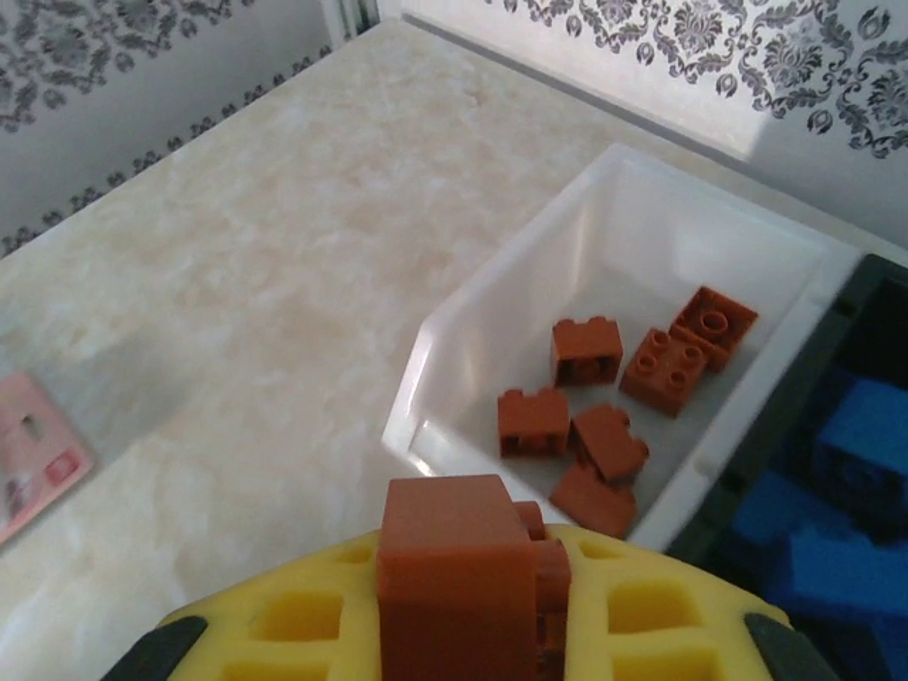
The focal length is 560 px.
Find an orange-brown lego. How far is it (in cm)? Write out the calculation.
Pixel: (663, 372)
Endpoints: (647, 405), (679, 341)
Apparent size = √((679 - 647)² + (405 - 341)²) = 72 px
Real size ≈ 3.5 cm
Distance = focal length × real size / apparent size = 560 × 3.5 / 72 = 27.2 cm
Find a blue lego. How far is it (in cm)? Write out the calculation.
Pixel: (859, 468)
Endpoints: (859, 379), (859, 518)
Apparent size = 518 - 379 = 139 px
Real size ≈ 5.5 cm
Distance = focal length × real size / apparent size = 560 × 5.5 / 139 = 22.2 cm
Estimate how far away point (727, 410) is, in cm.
19.8
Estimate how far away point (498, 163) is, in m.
0.393
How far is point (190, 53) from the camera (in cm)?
47.1
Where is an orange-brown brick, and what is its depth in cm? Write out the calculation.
Pixel: (588, 351)
Endpoints: (552, 351), (622, 351)
Apparent size = 622 - 552 = 70 px
Real size ≈ 3.3 cm
Distance = focal length × real size / apparent size = 560 × 3.3 / 70 = 26.4 cm
